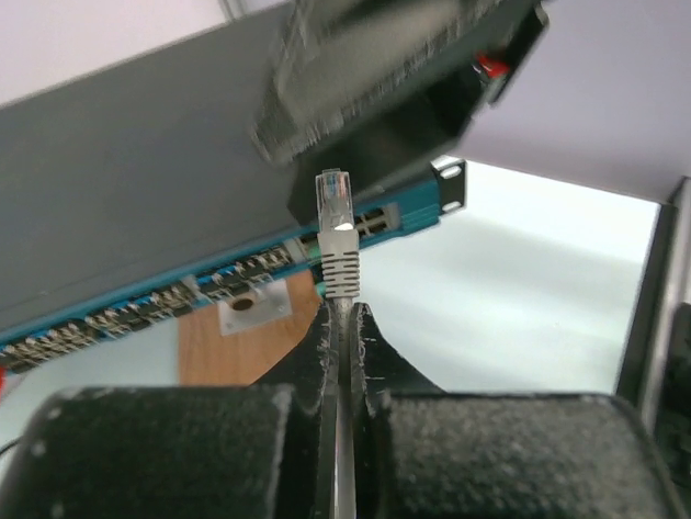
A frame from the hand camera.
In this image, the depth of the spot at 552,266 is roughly 553 mm.
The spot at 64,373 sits 601 mm from the camera.
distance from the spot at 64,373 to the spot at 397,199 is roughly 583 mm
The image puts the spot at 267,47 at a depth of 382 mm.
